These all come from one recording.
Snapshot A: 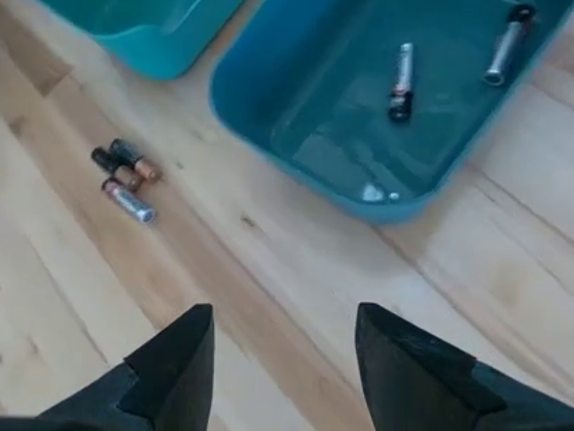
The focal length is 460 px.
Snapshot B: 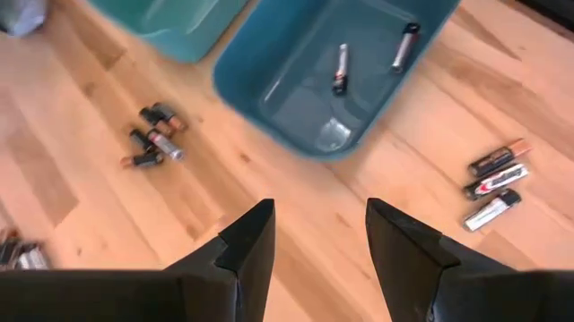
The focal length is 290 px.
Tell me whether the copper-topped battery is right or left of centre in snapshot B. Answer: right
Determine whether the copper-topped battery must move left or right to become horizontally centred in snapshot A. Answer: right
